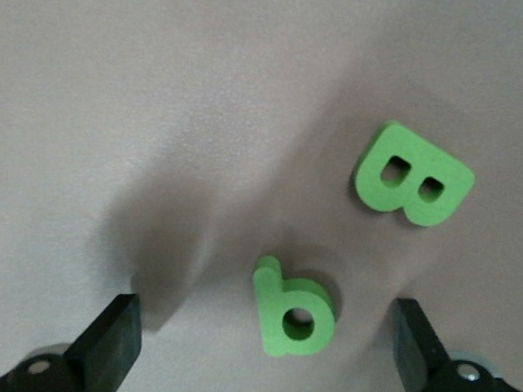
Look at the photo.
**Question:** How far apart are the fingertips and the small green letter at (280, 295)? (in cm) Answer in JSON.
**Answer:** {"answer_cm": 3.3}

